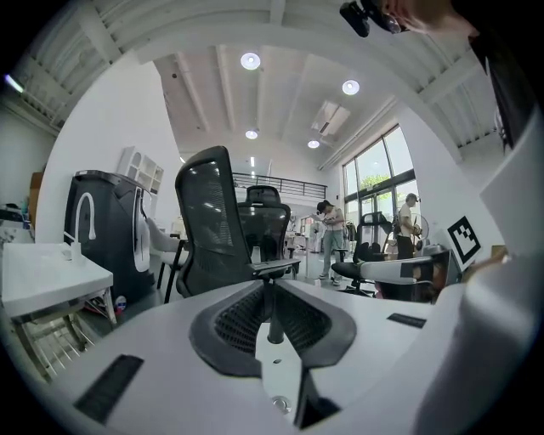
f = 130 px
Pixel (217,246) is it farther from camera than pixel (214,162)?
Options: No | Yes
Yes
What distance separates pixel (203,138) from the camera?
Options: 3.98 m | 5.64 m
5.64 m
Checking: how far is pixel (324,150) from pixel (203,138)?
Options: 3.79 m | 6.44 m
6.44 m
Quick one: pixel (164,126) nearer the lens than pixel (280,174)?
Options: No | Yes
Yes
